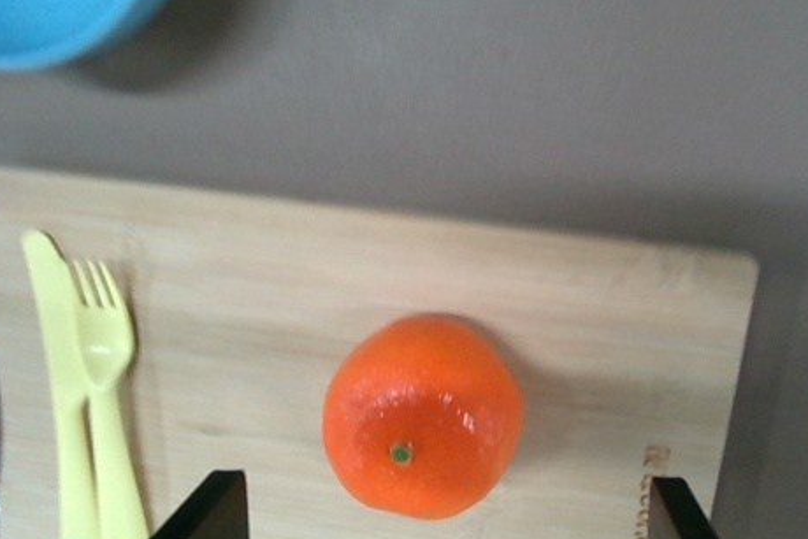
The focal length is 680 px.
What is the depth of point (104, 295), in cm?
29.3
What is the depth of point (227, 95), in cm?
28.8
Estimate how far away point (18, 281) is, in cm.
29.9
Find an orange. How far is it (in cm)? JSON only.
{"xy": [422, 411], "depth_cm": 23.8}
